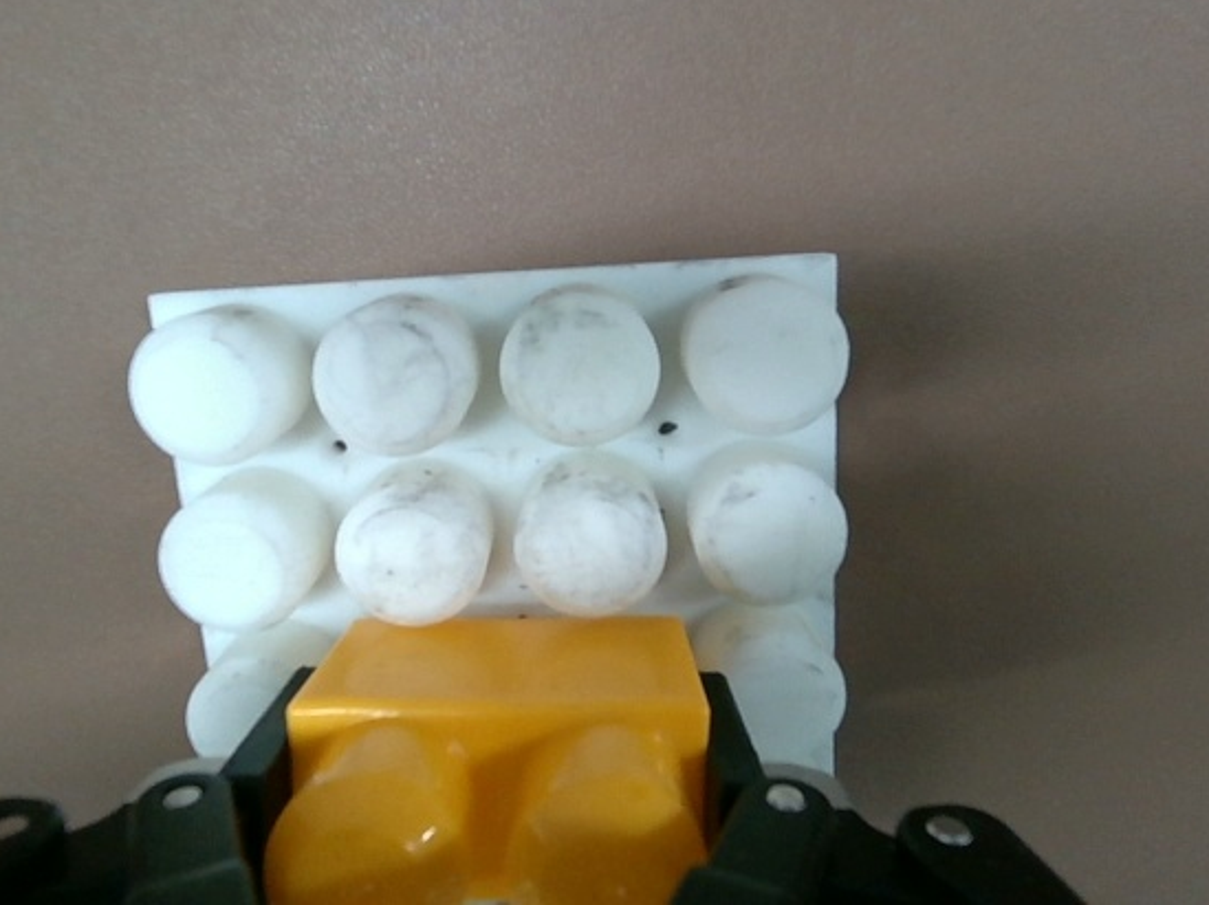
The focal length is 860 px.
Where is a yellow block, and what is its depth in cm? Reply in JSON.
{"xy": [516, 760], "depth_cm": 12.1}
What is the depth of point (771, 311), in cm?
14.1
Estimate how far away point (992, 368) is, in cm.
16.9
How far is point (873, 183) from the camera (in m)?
0.16
